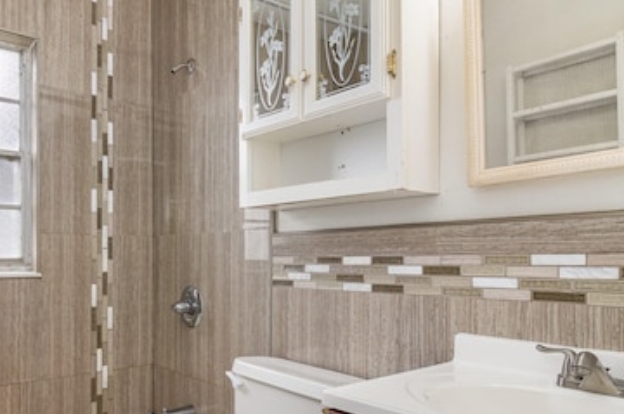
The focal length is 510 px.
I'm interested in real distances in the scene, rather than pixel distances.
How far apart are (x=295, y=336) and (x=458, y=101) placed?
0.85 metres

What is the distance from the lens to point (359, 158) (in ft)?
4.96

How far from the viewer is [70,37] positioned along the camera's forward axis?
218 cm

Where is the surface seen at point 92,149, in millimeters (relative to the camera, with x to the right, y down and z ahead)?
(-999, -260, 2207)

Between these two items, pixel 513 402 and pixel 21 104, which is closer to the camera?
pixel 513 402

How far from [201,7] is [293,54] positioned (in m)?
0.93

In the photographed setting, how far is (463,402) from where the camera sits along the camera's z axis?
104 centimetres

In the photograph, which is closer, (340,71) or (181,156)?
(340,71)

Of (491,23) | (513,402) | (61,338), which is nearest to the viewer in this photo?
(513,402)

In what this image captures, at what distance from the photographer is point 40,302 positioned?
197 centimetres

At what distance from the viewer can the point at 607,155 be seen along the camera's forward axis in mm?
1085

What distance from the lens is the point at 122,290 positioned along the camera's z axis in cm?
225

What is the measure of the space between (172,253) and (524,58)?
1579mm

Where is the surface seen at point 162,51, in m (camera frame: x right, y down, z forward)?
(-0.72, -0.73, 2.40)

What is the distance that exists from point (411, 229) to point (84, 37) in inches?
68.4

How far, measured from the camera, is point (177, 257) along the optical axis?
221 centimetres

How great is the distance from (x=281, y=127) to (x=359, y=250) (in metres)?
0.42

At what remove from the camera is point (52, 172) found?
2.06 metres

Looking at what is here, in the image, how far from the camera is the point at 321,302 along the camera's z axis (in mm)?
1588

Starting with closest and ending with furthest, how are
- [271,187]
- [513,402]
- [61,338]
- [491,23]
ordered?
1. [513,402]
2. [491,23]
3. [271,187]
4. [61,338]

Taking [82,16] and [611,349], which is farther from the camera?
[82,16]

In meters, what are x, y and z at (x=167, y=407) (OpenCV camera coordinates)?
(-0.67, 0.93, 2.19)

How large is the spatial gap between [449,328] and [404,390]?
33 centimetres
